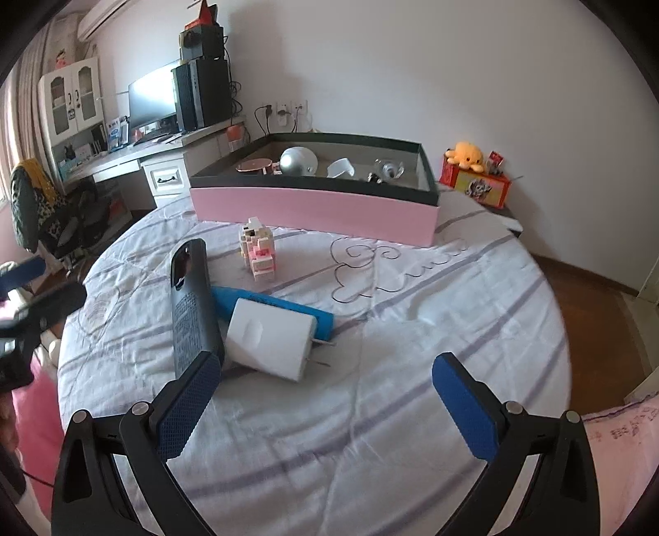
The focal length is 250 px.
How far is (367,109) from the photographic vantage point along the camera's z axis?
3.388 feet

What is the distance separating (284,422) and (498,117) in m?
1.48

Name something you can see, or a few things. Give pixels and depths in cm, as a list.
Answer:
- rose-gold lid (253, 166): 26.7 cm
- pink box (313, 210): 24.6 cm
- pink-and-white block toy (260, 252): 19.0 cm
- dark grey remote (192, 305): 15.8 cm
- orange plush (466, 155): 90.5 cm
- silver ball (297, 161): 26.0 cm

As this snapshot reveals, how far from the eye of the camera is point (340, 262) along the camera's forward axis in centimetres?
22.2

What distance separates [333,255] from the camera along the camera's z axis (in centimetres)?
22.9

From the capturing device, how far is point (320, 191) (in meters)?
0.23

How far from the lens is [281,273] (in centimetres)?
21.3

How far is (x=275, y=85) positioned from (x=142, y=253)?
1.26 metres

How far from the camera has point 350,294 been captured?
19.4cm

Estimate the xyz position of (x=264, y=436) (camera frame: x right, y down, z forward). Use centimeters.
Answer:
(-3.2, 8.3, 11.7)

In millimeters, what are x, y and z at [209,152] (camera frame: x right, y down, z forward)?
(-528, -595, 973)

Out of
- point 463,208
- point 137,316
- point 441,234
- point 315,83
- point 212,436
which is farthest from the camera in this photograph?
point 315,83

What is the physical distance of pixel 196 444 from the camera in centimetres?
10.9

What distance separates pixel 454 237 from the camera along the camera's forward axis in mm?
249

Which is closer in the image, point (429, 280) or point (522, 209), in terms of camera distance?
point (429, 280)

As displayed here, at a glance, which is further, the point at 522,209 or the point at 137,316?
the point at 522,209

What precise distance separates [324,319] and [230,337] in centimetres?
6.2

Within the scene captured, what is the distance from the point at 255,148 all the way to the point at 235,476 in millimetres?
436
